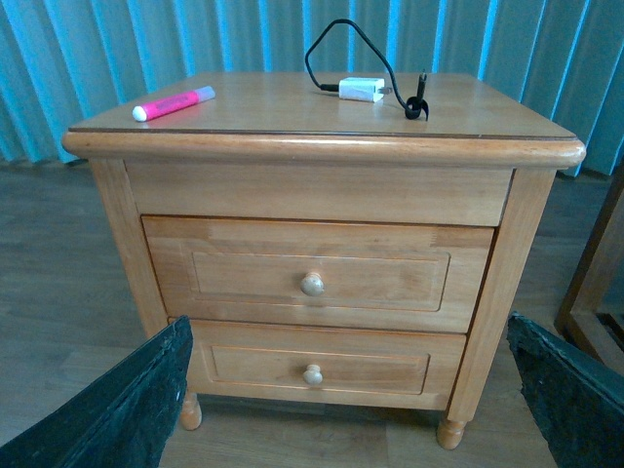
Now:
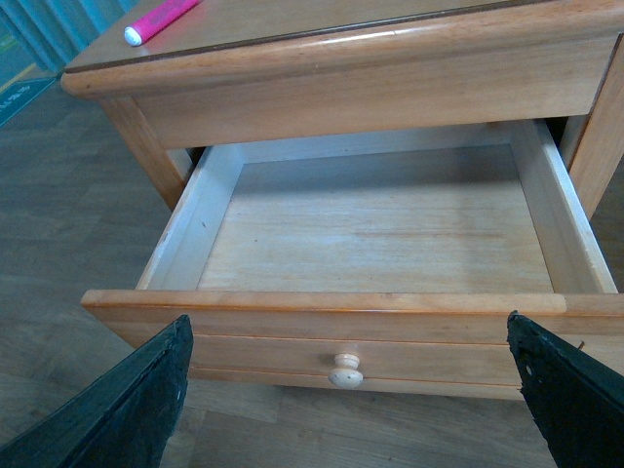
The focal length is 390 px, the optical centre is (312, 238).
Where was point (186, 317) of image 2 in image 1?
on the gripper
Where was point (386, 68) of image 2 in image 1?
[348, 168]
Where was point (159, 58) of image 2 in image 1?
[159, 133]
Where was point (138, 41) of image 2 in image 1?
[143, 118]
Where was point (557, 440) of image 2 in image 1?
on the gripper
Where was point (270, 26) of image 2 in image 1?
[259, 125]
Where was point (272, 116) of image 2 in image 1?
[247, 195]
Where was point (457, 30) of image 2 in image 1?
[403, 147]
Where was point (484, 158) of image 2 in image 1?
hidden
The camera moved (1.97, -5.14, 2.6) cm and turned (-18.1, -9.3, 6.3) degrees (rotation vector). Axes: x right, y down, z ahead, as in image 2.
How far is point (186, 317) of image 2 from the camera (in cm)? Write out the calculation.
In image 1: it moves with the camera, so can't triangulate
Depth ≈ 9.9 cm
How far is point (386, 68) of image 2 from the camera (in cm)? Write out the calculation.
In image 1: (348, 168)
Lens distortion: small
Corrected for the turn = (348, 168) rotated by (18.1, 9.3, -6.3) degrees = (406, 16)
Disparity in y = 16 − 68 = -52 px
Pixels from centre = 16 − 238 = -222 px
Depth = (focal length × move down − pixels from centre × move ahead) ÷ disparity = (390 × (-5.14) − (-222) × 2.6) ÷ (-52) = (-2004.6 − (-577.2)) ÷ (-52) = -1427.4 ÷ (-52) = 27.5 cm
